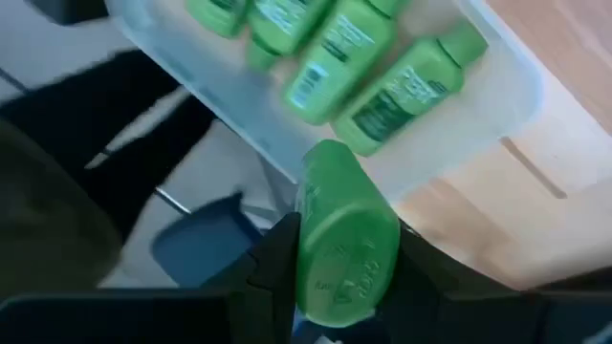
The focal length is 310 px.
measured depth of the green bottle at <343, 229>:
77 millimeters
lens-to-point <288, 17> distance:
176 millimeters
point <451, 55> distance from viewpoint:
166 millimeters
